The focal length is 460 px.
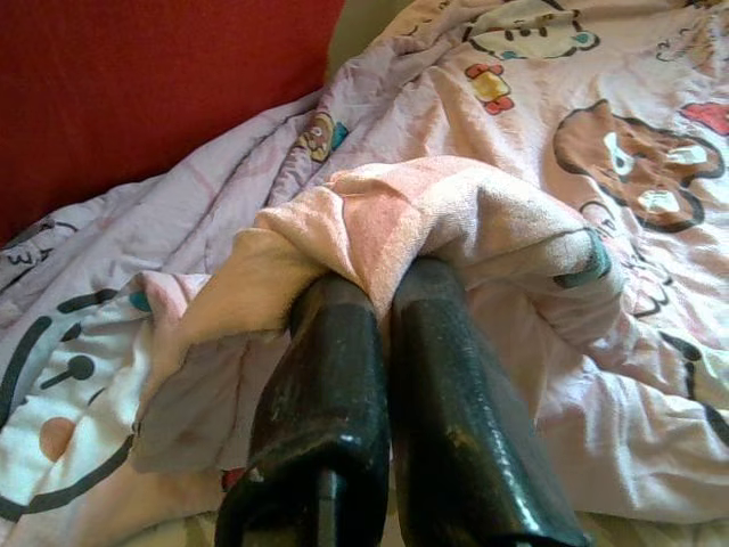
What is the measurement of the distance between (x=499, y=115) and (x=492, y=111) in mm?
13

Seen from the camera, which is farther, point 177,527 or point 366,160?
point 366,160

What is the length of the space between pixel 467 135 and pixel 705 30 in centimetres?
49.2

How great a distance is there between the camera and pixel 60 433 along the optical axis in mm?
326

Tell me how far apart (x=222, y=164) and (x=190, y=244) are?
0.12 metres

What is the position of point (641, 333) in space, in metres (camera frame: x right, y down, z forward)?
(0.196, 0.043, 0.309)

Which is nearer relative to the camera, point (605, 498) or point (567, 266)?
point (567, 266)

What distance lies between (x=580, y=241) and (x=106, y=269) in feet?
1.27

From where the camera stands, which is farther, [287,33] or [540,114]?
[540,114]

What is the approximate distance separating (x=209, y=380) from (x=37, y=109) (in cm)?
35.6

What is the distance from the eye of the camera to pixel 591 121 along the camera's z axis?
0.59 metres

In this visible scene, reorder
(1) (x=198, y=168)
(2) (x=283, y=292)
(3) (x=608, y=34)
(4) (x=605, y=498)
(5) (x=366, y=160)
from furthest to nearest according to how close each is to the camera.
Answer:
1. (3) (x=608, y=34)
2. (5) (x=366, y=160)
3. (1) (x=198, y=168)
4. (4) (x=605, y=498)
5. (2) (x=283, y=292)

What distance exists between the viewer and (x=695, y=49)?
0.70 m

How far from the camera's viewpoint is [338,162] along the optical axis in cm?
54.8

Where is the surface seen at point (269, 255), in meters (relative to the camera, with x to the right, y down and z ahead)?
(-0.018, -0.003, 0.091)

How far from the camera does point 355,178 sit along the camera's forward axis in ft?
0.31

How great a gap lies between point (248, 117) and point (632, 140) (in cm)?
48.3

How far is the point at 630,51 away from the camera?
0.71 meters

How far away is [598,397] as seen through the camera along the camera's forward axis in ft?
0.97

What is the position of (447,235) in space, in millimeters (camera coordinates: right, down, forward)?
(18, -7, 90)

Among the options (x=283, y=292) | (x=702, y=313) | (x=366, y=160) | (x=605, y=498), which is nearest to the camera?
(x=283, y=292)

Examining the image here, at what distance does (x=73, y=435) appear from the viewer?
322mm

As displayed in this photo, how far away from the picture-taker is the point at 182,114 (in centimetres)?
47.6
